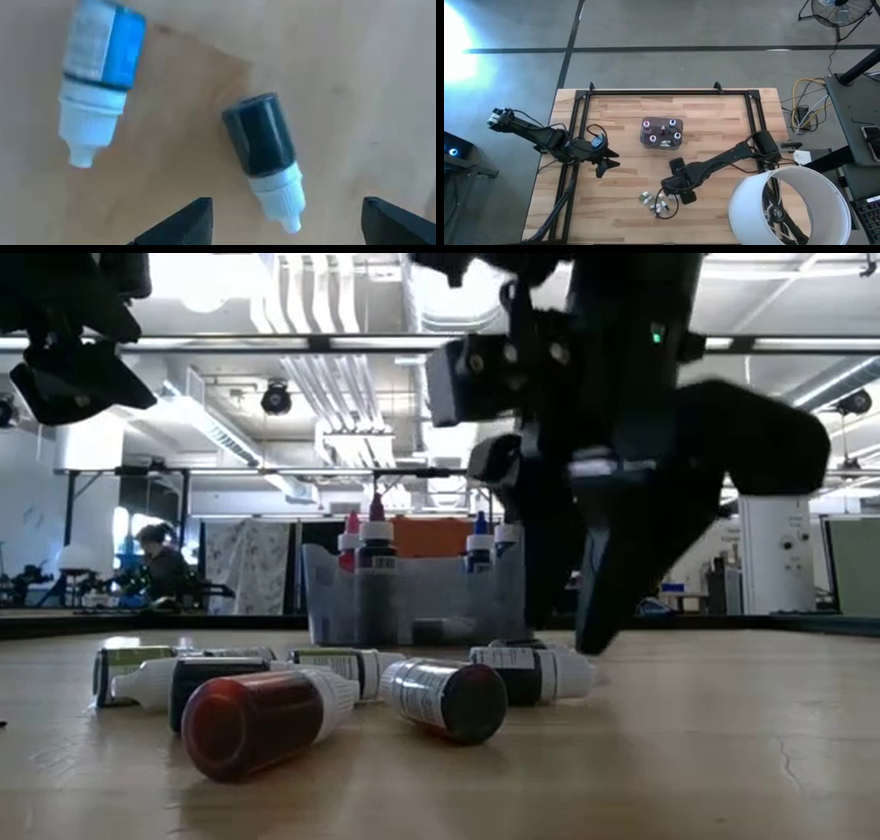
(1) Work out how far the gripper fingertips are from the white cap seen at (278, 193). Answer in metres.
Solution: 0.009 metres
